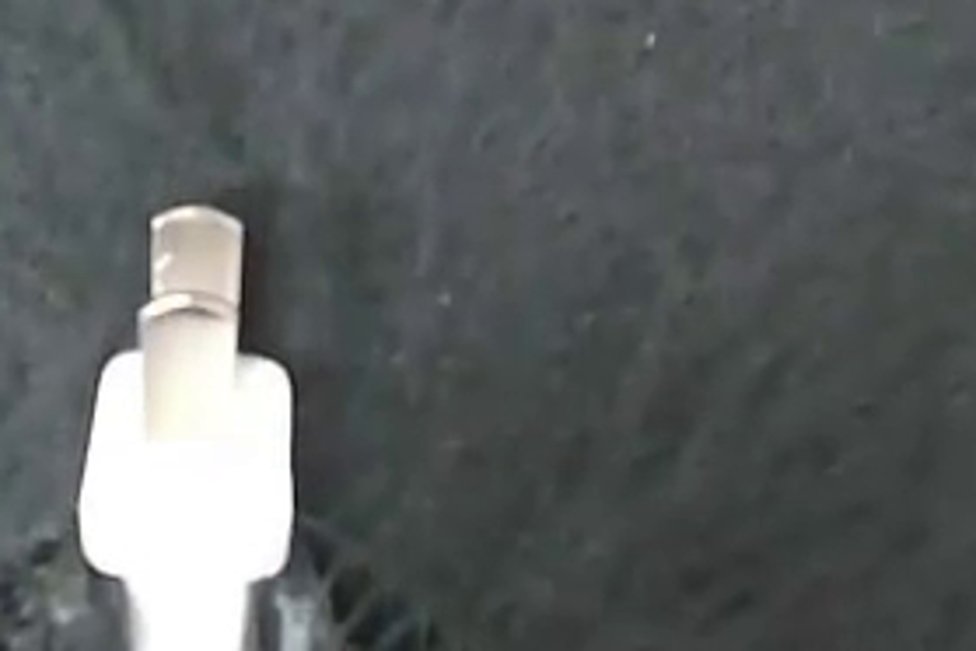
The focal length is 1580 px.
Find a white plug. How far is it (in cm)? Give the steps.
Position in the image: (190, 456)
Endpoints: (82, 521), (292, 521)
Span in pixels = 292 − 82 = 210 px
Actual span ≈ 1.5 cm
Depth = focal length × actual span ÷ span in pixels = 1580 × 1.5 ÷ 210 = 11.3 cm
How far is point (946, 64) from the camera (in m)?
0.111
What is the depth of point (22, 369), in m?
0.122
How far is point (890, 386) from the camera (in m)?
0.120
